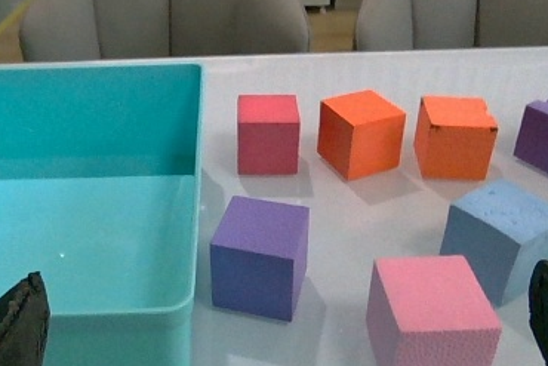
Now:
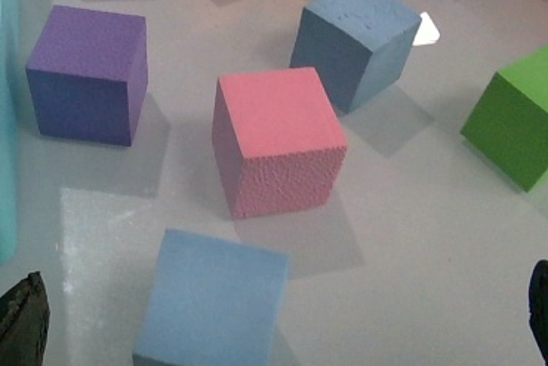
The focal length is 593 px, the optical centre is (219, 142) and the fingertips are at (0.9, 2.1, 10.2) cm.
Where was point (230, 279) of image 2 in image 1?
out of view
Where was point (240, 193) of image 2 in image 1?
out of view
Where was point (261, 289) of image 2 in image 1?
out of view
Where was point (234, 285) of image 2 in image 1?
out of view
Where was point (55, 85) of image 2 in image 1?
[232, 259]
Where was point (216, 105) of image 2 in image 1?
[372, 285]
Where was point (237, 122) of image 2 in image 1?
[393, 298]
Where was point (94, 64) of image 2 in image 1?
[266, 243]
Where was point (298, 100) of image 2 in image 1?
[450, 283]
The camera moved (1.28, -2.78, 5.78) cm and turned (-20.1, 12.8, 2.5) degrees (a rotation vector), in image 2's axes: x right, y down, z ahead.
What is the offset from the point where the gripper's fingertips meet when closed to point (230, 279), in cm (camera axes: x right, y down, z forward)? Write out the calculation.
Same point in image 1: out of view, so can't triangulate
Depth ~ 25.9 cm
Right of the camera = (x - centre x) * depth / focal length = (230 - 219) * 25.9 / 593 = 0.5 cm
Down from the camera = (y - centre y) * depth / focal length = (279 - 142) * 25.9 / 593 = 6.0 cm
From the fingertips = (right, down, depth) - fingertips = (0.5, 6.0, 25.9) - (0.9, 2.1, 10.2) = (-0.4, 3.9, 15.7) cm
Would closing now pinch that exact spot? no
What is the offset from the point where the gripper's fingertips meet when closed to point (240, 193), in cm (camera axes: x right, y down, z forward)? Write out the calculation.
Same point in image 1: out of view, so can't triangulate
Depth ~ 32.9 cm
Right of the camera = (x - centre x) * depth / focal length = (240 - 219) * 32.9 / 593 = 1.2 cm
Down from the camera = (y - centre y) * depth / focal length = (193 - 142) * 32.9 / 593 = 2.8 cm
From the fingertips = (right, down, depth) - fingertips = (1.2, 2.8, 32.9) - (0.9, 2.1, 10.2) = (0.3, 0.7, 22.7) cm
Would closing now pinch that exact spot? no
